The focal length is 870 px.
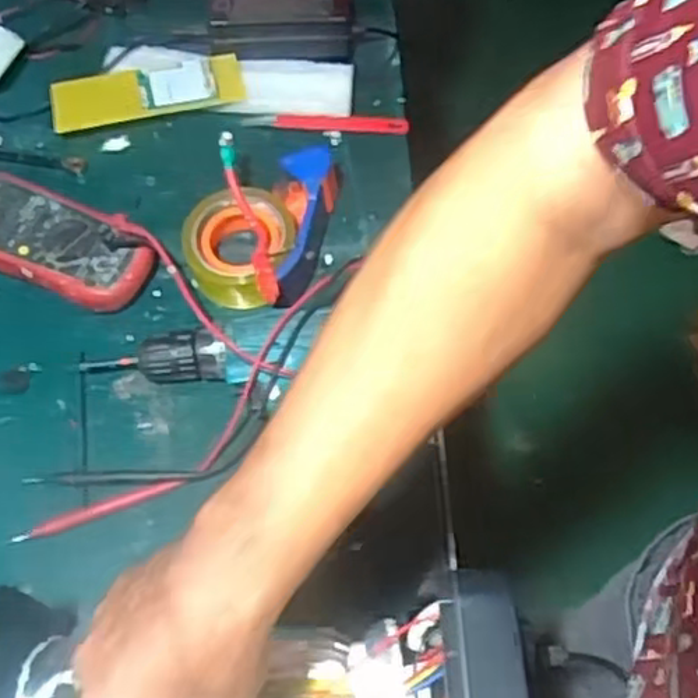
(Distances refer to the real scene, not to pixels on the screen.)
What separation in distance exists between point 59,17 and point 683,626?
86.2cm

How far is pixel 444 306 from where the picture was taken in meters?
0.35

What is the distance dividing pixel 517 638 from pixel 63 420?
40.8cm

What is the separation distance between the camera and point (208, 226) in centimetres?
76.3

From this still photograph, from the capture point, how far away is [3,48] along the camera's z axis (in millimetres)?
850

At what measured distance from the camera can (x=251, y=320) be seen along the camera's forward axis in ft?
2.35

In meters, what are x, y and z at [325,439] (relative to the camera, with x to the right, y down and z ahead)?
(-0.010, 0.037, 0.365)

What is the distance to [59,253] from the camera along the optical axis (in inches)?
29.54

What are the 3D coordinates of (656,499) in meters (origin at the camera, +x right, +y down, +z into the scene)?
(0.524, 0.254, 1.521)

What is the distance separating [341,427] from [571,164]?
0.14 m

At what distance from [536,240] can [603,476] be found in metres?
1.21

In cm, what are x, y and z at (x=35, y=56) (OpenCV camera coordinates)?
(-32.9, -30.7, 89.0)

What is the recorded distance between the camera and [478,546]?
4.721ft

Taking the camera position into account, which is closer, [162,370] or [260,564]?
[260,564]

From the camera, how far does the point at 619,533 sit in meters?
1.50

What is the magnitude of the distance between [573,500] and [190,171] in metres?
0.91

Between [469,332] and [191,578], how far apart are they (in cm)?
16.4

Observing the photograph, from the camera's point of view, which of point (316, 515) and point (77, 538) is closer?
point (316, 515)

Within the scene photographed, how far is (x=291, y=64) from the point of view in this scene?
902mm

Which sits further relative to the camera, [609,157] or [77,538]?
[77,538]

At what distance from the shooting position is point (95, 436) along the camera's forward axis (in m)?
0.71

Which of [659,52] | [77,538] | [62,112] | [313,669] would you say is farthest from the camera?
[62,112]

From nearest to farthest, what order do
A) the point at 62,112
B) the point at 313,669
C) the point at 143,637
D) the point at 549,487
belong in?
the point at 143,637, the point at 313,669, the point at 62,112, the point at 549,487
